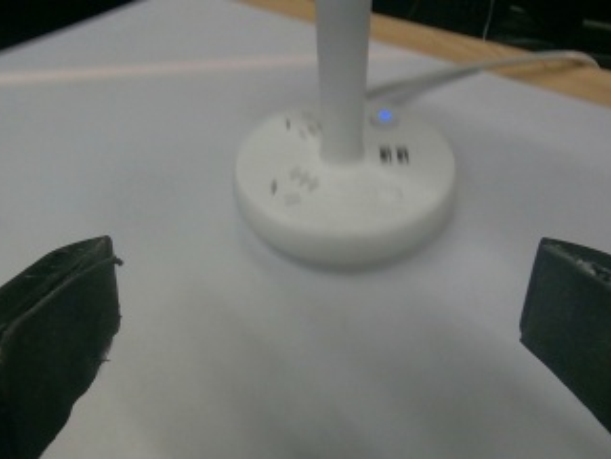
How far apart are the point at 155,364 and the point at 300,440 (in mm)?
69

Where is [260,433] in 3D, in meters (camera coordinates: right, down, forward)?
(-0.017, 0.077, 0.155)

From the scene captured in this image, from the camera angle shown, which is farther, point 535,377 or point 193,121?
point 193,121

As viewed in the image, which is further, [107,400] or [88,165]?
[88,165]

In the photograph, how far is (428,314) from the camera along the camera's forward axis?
188mm

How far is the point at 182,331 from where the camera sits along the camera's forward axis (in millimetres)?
186

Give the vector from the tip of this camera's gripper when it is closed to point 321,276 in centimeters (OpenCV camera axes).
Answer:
(0.7, 1.6, 9.2)

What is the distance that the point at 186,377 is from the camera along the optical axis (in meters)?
0.171

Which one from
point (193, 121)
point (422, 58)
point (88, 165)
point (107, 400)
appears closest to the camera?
point (107, 400)

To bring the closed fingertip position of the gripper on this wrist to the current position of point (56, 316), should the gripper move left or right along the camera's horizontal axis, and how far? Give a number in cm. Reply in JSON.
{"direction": "left", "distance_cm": 4.1}

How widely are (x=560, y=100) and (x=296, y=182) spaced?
218 millimetres

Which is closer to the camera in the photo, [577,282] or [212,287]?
[577,282]

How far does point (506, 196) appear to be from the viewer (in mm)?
238

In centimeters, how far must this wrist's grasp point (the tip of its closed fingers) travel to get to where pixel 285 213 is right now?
8.3

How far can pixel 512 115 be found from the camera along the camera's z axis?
0.959 feet

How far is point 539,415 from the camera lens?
15.8 centimetres

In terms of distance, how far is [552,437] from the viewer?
0.501 ft

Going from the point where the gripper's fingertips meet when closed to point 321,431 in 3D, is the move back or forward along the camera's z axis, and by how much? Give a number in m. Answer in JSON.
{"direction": "forward", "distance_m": 0.043}

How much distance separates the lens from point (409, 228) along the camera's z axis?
19.1cm

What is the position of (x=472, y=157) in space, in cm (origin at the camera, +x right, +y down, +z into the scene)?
(10.2, -4.4, 26.3)

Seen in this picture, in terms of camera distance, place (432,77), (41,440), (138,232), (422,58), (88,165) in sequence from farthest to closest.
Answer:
(422,58) > (432,77) > (88,165) > (138,232) > (41,440)

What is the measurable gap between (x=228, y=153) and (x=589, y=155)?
8.76 inches

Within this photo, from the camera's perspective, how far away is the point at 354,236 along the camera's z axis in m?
0.186

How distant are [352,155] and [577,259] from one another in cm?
14.3

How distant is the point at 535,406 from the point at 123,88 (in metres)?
0.360

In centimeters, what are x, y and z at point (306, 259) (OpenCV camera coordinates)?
(0.0, 1.4, 20.0)

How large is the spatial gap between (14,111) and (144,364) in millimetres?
283
